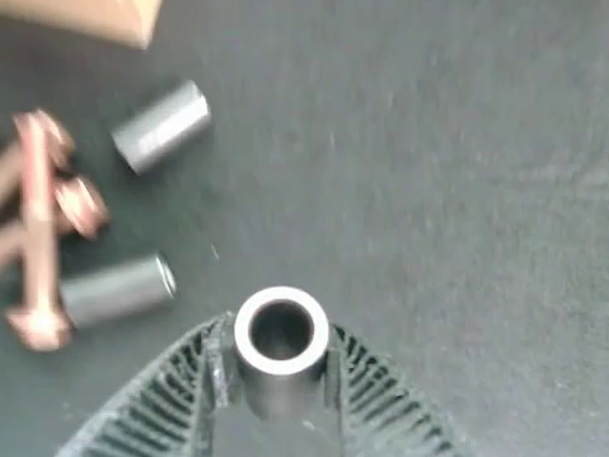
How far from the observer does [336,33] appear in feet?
0.740

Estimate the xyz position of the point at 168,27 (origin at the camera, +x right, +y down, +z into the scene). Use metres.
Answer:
(-0.052, -0.076, 0.223)

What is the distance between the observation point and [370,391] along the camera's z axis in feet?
0.340

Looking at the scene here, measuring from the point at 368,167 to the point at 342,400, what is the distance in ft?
0.425

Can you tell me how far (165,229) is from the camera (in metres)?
0.213

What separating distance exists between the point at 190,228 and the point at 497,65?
0.441 ft

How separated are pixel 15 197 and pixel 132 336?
0.218 ft

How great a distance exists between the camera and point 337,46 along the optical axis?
22.5 centimetres

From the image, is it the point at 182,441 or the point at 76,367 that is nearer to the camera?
the point at 182,441

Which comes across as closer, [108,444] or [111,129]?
[108,444]

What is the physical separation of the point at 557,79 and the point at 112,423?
0.679 feet

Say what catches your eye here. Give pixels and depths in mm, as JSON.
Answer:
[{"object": "dark grey sleeve", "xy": [280, 331], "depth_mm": 129}]

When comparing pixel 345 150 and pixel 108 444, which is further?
pixel 345 150

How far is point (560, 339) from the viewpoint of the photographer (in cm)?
21.4

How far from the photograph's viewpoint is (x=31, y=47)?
0.220 metres

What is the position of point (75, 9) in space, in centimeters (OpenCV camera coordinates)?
(-8.2, -7.9, 21.3)

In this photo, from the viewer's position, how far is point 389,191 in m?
0.218

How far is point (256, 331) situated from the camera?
123 mm
